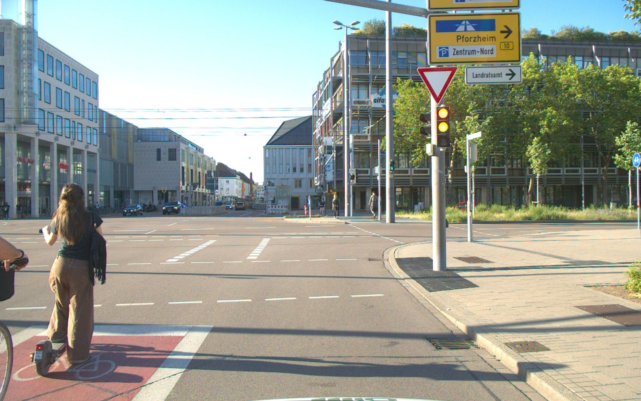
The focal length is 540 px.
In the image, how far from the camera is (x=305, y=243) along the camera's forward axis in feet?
59.8

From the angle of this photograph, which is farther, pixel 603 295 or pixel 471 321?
pixel 603 295

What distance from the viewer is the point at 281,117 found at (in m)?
37.3

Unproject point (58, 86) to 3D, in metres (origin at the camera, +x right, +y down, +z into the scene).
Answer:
(-35.54, -13.96, 71.61)

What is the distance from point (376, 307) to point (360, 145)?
59.8 m

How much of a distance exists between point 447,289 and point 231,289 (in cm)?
361

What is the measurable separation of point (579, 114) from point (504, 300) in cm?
7101

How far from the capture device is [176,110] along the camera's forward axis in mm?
33299

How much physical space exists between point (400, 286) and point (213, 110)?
86.6 ft

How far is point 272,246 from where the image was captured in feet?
56.1

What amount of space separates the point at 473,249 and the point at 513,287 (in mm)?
6560

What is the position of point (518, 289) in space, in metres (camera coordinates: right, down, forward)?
(3.09, 1.40, 8.63)

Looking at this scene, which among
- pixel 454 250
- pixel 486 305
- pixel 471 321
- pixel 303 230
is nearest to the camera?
pixel 471 321

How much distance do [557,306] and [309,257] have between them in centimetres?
732

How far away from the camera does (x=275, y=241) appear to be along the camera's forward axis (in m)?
19.0

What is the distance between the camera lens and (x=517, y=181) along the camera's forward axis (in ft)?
228

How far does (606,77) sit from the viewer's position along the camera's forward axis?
190ft

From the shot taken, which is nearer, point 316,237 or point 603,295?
point 603,295

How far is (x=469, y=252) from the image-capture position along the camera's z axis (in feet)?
48.0

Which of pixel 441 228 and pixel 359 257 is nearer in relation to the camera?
pixel 359 257

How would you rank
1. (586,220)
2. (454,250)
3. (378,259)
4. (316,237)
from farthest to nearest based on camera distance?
(586,220) → (316,237) → (454,250) → (378,259)

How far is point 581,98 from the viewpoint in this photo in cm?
5600

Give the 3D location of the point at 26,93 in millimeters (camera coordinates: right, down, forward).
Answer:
(-33766, -11215, 60877)
